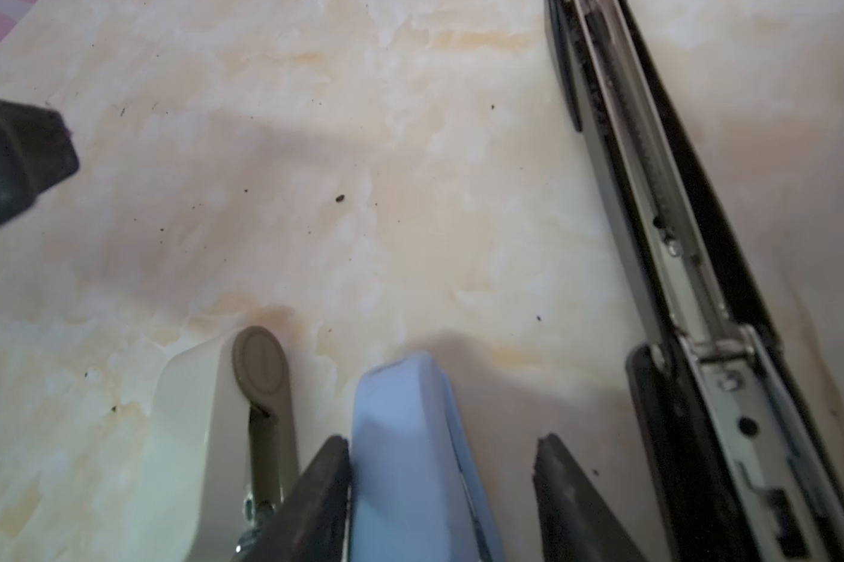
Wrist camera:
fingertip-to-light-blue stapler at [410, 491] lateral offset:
left: 0.5cm
